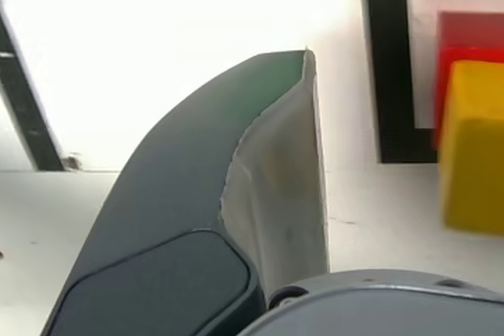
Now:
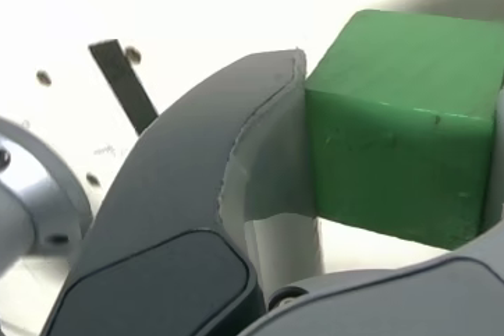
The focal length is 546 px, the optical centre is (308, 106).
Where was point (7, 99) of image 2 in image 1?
out of view
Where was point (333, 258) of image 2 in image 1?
hidden
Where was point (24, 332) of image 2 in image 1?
out of view
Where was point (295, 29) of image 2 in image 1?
out of view
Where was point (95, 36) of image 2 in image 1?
out of view
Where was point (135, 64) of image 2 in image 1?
out of view
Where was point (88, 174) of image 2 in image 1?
out of view
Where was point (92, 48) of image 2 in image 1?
out of view
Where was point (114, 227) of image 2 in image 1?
on the gripper
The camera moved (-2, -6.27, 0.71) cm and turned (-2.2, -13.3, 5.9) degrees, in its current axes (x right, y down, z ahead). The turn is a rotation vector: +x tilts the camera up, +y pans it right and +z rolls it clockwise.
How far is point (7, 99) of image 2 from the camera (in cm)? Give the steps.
In image 1: out of view, so can't triangulate
Depth by eye ≈ 30.0 cm
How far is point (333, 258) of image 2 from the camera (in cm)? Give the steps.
In image 1: hidden, so can't triangulate
Depth by eye ≈ 27.9 cm
